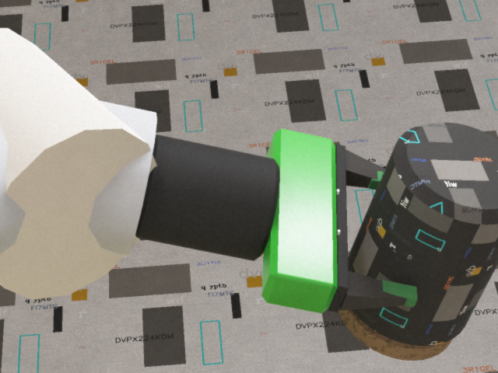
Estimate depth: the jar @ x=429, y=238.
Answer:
about 83.0 cm
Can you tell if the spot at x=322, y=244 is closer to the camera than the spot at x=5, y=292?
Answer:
yes
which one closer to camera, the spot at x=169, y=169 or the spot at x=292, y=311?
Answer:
the spot at x=169, y=169
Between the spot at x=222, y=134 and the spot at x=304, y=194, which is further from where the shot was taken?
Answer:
the spot at x=222, y=134
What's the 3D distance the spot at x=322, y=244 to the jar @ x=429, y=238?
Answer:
about 6.0 cm
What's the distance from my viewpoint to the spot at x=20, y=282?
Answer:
about 81.5 cm
